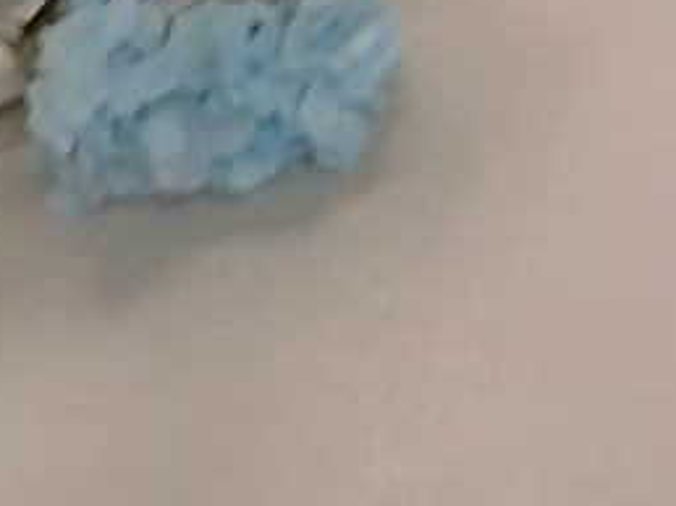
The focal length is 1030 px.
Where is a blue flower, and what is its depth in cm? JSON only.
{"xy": [119, 90], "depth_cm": 49.4}
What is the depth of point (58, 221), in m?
0.569
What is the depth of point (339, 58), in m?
0.511
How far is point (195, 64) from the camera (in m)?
0.497
